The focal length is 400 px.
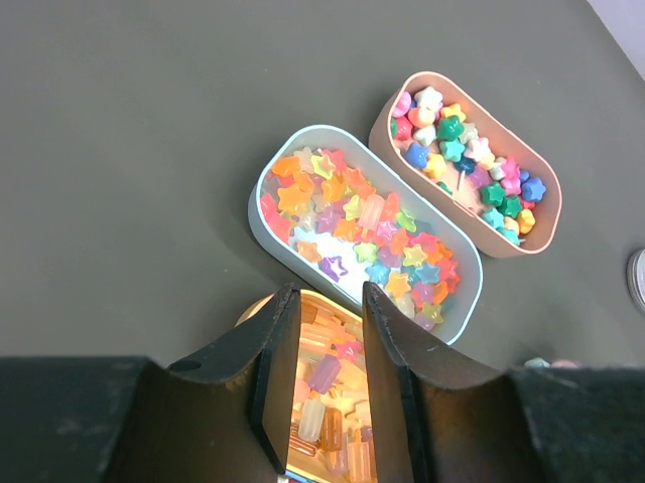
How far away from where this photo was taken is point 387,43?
381 millimetres

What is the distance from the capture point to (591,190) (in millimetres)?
457

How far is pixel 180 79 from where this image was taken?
0.30 meters

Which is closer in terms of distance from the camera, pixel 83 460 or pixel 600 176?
pixel 83 460

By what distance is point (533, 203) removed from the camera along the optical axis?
38.6 centimetres

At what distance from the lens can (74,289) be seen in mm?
244

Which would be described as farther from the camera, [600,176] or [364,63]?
[600,176]

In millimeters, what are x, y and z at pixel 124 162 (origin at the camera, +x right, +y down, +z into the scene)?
(-140, -55, 270)

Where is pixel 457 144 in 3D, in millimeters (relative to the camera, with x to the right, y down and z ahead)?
(120, -90, 362)

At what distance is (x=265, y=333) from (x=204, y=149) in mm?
232

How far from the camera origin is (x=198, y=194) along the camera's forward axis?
285 millimetres

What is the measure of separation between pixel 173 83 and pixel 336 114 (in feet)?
0.44

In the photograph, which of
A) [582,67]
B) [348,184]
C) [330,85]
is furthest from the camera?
[582,67]

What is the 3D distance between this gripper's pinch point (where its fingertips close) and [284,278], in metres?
0.15

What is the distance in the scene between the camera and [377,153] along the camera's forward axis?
32.7 centimetres

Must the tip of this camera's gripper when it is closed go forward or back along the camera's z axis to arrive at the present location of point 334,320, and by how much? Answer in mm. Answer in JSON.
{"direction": "forward", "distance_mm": 130}

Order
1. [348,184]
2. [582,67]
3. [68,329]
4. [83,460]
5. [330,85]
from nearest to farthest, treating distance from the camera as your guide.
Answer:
[83,460] < [68,329] < [348,184] < [330,85] < [582,67]

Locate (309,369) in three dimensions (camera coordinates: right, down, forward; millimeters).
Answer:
(-13, 91, 279)

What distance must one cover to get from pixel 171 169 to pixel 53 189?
0.07m

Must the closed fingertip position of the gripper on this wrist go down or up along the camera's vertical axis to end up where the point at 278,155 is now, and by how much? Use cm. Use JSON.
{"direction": "up", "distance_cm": 7.8}

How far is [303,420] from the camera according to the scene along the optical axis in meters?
0.27

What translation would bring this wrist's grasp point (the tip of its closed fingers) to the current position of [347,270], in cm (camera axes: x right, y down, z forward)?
(1.4, 0.3, 16.0)

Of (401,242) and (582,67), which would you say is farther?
(582,67)

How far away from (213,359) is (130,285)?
20.9 centimetres

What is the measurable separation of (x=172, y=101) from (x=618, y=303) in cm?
49.7

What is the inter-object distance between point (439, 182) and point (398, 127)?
0.202 ft

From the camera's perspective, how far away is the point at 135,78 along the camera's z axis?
0.28 m
